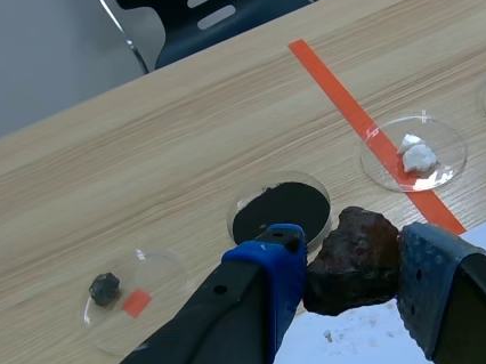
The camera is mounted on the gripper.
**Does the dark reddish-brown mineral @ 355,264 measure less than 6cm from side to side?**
Yep

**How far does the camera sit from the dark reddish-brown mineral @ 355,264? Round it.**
5in

